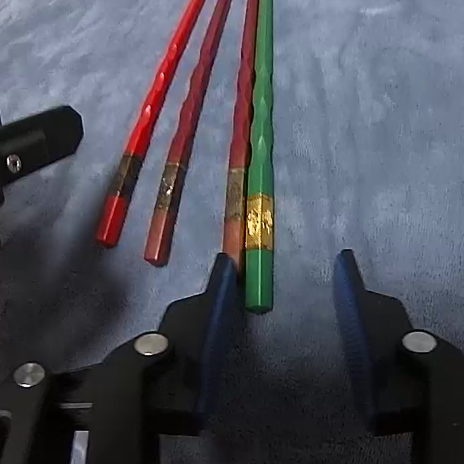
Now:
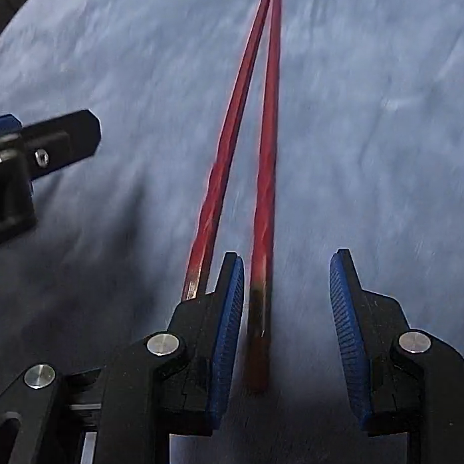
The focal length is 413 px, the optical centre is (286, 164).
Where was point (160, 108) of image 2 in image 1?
[145, 26]
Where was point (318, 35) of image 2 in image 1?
out of view
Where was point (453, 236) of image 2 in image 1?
[435, 124]
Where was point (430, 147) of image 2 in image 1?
[409, 46]
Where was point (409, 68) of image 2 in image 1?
out of view
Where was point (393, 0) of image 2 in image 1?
out of view
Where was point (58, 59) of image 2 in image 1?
out of view
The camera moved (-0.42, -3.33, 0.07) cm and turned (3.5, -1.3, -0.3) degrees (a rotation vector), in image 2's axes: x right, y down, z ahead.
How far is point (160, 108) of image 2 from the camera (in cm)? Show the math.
In image 1: (145, 26)
Lens distortion: too large to triangulate
Depth by eye ≈ 21.6 cm
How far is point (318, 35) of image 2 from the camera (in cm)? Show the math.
In image 1: out of view, so can't triangulate
Depth by eye ≈ 21.8 cm
